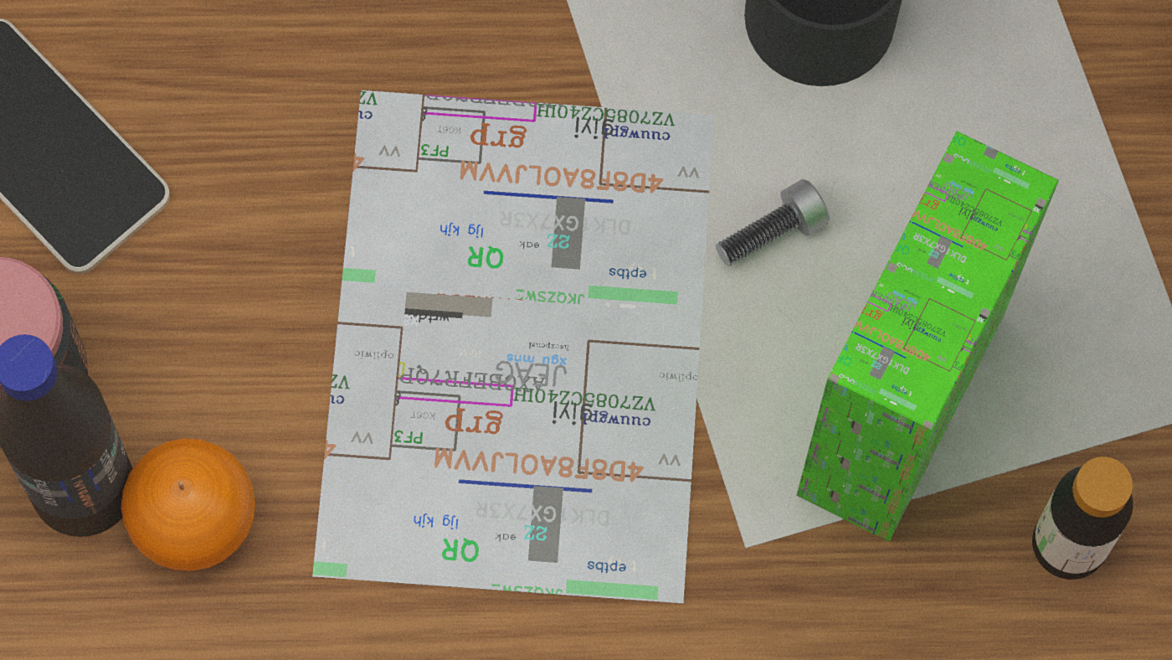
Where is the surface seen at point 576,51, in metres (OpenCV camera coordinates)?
(-0.006, -0.166, 2.003)

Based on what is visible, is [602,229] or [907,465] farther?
[602,229]

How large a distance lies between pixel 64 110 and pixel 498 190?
0.260m

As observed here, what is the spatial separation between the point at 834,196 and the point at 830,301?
0.213ft

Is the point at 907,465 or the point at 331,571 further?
the point at 331,571

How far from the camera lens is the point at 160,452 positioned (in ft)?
6.108

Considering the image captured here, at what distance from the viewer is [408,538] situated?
1906mm

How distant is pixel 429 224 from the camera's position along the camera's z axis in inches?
77.41

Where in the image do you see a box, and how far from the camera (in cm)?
(922, 334), 171.2 cm

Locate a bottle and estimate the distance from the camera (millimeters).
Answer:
(60, 440), 1758 millimeters

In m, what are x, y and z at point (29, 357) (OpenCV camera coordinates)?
(-0.281, 0.014, 1.697)

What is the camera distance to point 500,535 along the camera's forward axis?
190.8cm

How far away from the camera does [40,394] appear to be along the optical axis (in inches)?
67.13

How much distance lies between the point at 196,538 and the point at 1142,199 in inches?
23.20

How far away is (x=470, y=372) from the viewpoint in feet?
6.358

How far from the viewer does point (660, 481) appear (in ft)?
6.296

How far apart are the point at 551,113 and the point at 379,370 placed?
0.616ft

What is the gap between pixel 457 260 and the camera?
6.429 ft
